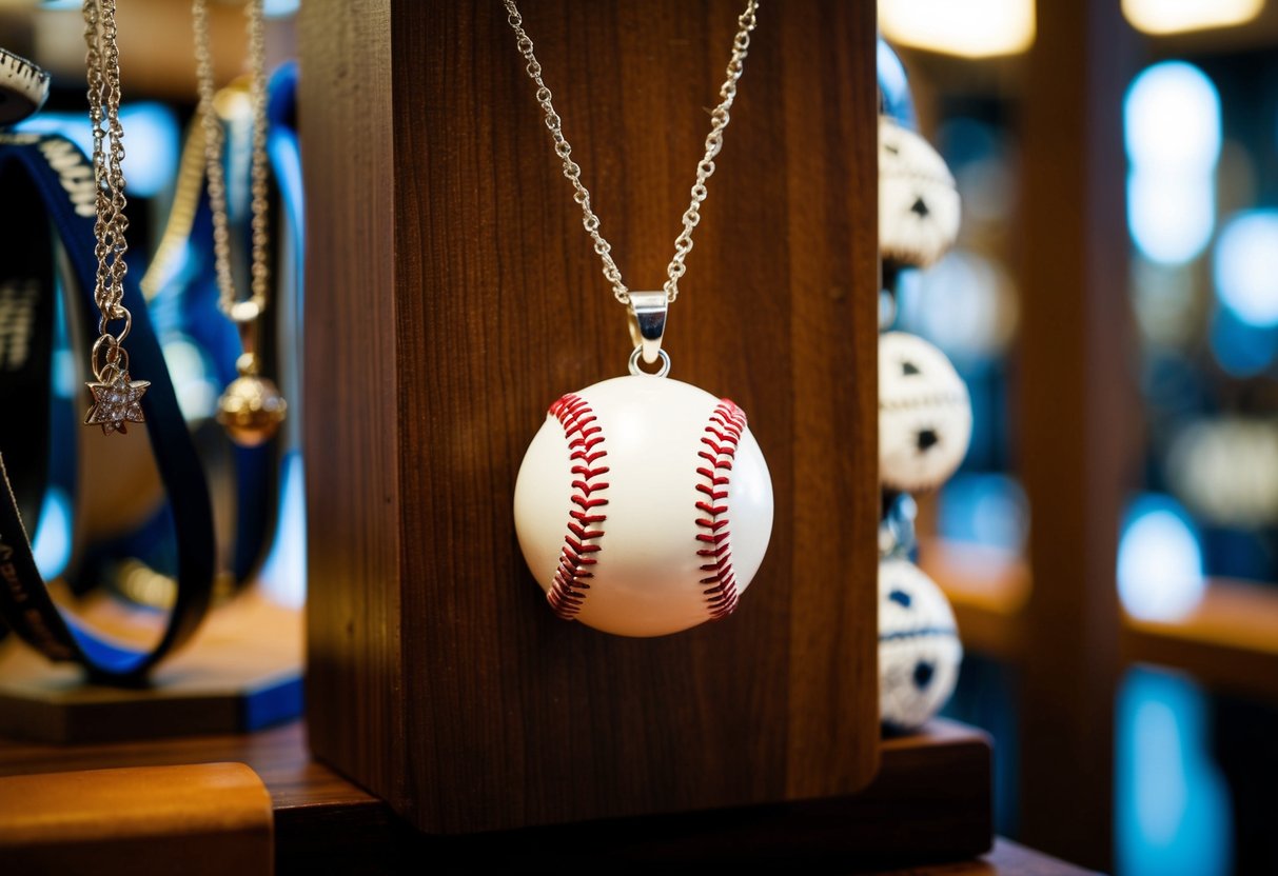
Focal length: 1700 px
[request] If you measured the white soccer ball with black pentagon near (913,646) with a tape, what would you get along its longest side?
[reply] approximately 0.7 in
[request] Am I right that the white baseball near (643,508) is wider than 1.4 in? Yes or no?
[reply] no
[request] the depth at the white soccer ball with black pentagon near (913,646)?
[reply] approximately 7.0 in
